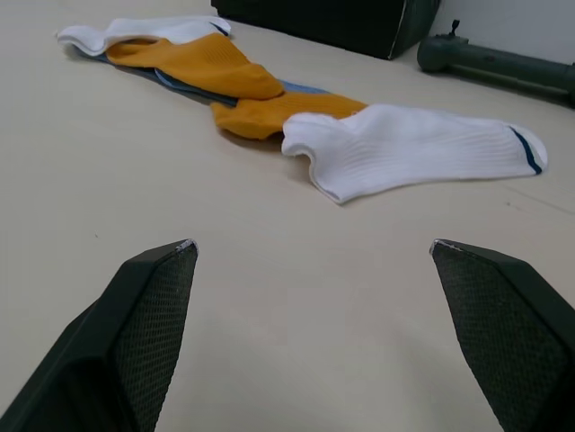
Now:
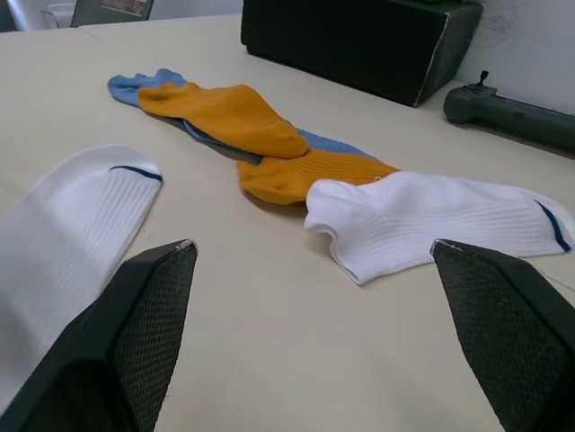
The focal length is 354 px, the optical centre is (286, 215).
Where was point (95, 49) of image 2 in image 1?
[57, 14]
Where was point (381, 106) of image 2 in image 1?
[355, 60]
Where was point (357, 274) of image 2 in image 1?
[337, 194]
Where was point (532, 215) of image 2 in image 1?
[505, 139]
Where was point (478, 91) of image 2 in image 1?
[450, 38]
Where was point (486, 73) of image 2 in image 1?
[457, 22]
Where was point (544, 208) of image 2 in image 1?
[516, 133]
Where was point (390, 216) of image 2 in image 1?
[367, 143]
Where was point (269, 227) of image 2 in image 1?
[247, 158]
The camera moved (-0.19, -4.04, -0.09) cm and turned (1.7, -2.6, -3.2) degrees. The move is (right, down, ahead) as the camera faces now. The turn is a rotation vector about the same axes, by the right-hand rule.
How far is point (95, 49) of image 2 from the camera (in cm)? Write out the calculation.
Same point in image 1: (57, 14)
Lens distortion: small
With the camera's turn undone = (57, 14) rotated by (-1.7, 2.6, 3.2) degrees = (93, 21)
Shift in y = 21 - 49 = -28 px
Pixels from centre = 21 - 215 = -194 px
Depth = (focal length * move down - pixels from centre * move ahead) / shift = (354 * (-4.04) - (-194) * (-0.09)) / (-28) = (-1430.16 - 17.46) / (-28) = -1447.62 / (-28) = 51.7 cm
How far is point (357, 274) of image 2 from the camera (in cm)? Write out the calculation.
Same point in image 1: (337, 194)
Lens distortion: small
With the camera's turn undone = (337, 194) rotated by (-1.7, 2.6, 3.2) degrees = (354, 208)
Shift in y = 208 - 274 = -66 px
Pixels from centre = 208 - 215 = -7 px
Depth = (focal length * move down - pixels from centre * move ahead) / shift = (354 * (-4.04) - (-7) * (-0.09)) / (-66) = (-1430.16 - 0.63) / (-66) = -1430.79 / (-66) = 21.7 cm
